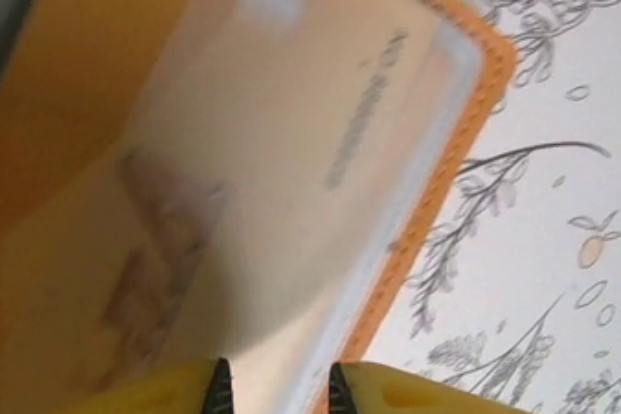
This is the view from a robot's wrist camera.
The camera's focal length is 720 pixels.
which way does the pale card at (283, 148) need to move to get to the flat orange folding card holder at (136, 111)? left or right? Left.
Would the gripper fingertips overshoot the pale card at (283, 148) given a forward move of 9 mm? No.
